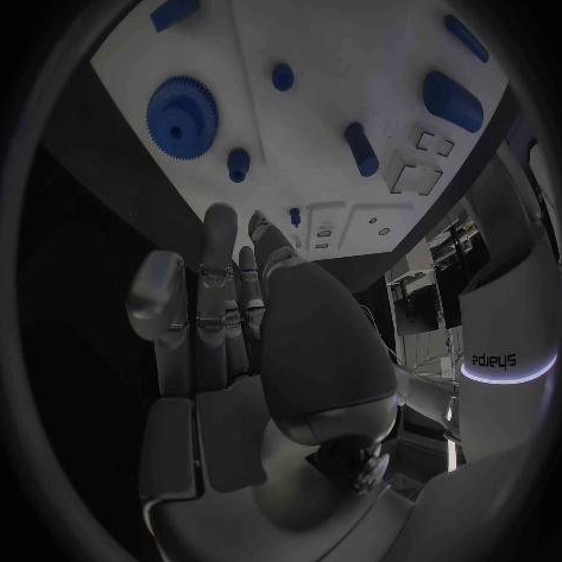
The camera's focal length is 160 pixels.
Give the depth of point column 304, row 213 relative to the camera. Tell me briefly.

The depth of point column 304, row 213 is 22.3 cm.

Find which of point column 377, row 251 and point column 237, row 121 lies farther from the camera. Use a full sentence.

Of point column 377, row 251 and point column 237, row 121, the more distant from the viewpoint is point column 377, row 251.

which of point column 271, row 146 and point column 194, row 122 does the camera see from farther away
Use a full sentence.

Ranking point column 271, row 146 and point column 194, row 122 by depth, the farther comes out as point column 271, row 146.

How far does the camera sit from point column 297, row 134? Use a full sentence.

The distance between the camera and point column 297, row 134 comes out to 11.3 cm.

Give the depth of point column 365, row 188 relative to the camera. Use a full sentence.

Seen from the camera, point column 365, row 188 lies at a depth of 18.1 cm.

